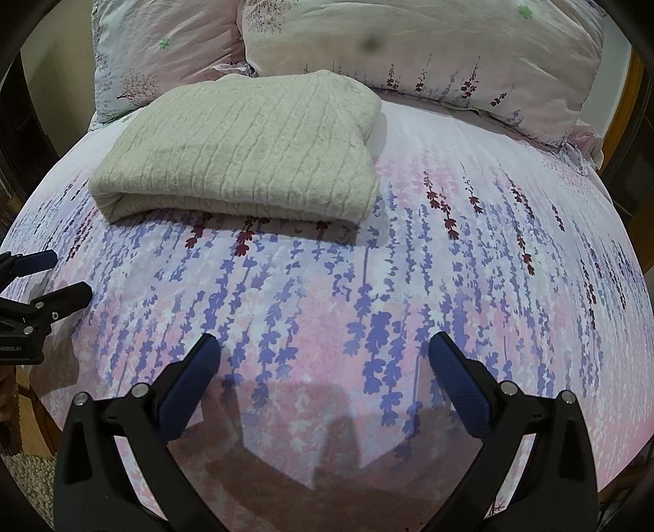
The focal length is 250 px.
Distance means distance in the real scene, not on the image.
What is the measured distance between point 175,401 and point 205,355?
0.030 m

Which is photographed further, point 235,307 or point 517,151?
point 517,151

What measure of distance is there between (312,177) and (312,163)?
10 millimetres

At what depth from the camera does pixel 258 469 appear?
82 millimetres

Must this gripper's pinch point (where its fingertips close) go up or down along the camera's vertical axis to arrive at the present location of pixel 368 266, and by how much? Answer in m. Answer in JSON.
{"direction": "up", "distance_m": 0.037}

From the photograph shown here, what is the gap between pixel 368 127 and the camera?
17.2 cm

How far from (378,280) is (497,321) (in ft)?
0.251

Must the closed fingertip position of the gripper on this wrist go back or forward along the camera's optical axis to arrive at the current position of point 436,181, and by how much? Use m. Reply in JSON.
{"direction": "forward", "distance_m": 0.051}

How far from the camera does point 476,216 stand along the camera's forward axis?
161mm

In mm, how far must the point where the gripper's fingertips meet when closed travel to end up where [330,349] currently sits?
16

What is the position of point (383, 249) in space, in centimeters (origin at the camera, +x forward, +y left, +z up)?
(14.3, -3.3, 1.1)

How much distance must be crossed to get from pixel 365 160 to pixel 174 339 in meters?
0.146

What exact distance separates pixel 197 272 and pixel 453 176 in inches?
8.16

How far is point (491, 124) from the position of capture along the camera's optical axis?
26.2 cm

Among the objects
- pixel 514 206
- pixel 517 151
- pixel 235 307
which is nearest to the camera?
pixel 235 307

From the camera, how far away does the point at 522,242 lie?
150mm

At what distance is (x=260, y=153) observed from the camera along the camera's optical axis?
0.426ft

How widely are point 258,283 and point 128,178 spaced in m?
0.114

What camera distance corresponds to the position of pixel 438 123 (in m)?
0.242

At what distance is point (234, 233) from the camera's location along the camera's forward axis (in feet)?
0.489

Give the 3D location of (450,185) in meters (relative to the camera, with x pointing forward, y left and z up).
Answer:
(0.178, -0.101, 0.067)

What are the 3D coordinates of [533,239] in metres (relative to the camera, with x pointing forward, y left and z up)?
(0.151, -0.169, 0.024)

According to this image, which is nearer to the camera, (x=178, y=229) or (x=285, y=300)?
(x=285, y=300)

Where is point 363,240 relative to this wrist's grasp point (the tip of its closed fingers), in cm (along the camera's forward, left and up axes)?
(1.7, -2.1, 5.3)

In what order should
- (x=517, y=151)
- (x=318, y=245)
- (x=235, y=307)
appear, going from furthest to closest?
1. (x=517, y=151)
2. (x=318, y=245)
3. (x=235, y=307)

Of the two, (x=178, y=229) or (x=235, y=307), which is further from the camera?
(x=178, y=229)

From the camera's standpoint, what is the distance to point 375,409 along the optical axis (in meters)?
0.099
